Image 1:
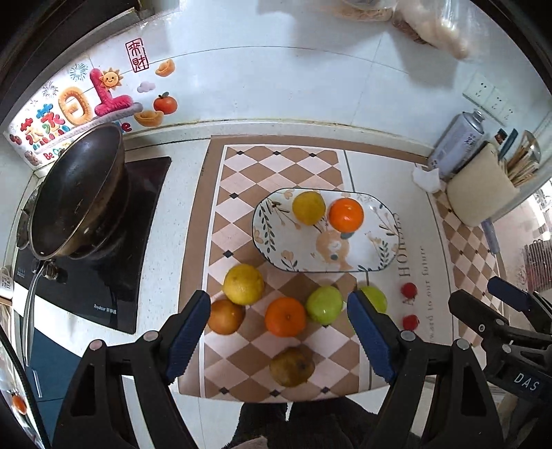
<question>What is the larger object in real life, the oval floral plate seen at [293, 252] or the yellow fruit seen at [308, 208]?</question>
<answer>oval floral plate</answer>
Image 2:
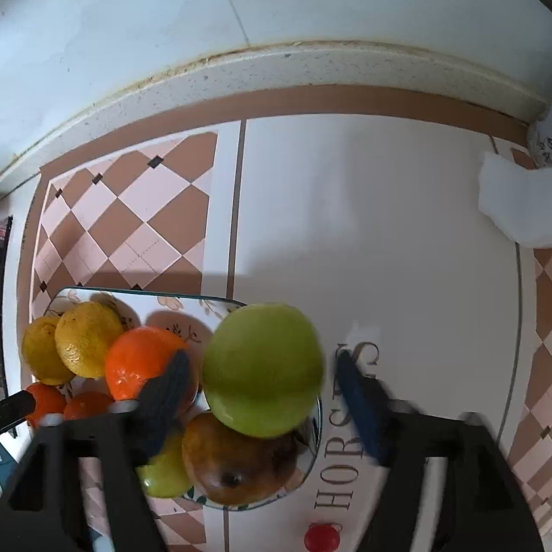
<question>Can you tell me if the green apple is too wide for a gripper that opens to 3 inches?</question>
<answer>No</answer>
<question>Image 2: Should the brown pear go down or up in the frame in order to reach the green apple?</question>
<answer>up</answer>
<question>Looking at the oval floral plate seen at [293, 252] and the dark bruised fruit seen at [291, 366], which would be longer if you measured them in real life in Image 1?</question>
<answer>oval floral plate</answer>
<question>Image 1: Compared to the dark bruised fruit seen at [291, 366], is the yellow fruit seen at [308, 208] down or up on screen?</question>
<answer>up</answer>
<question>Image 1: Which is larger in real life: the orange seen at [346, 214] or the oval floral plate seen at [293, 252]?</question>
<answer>oval floral plate</answer>
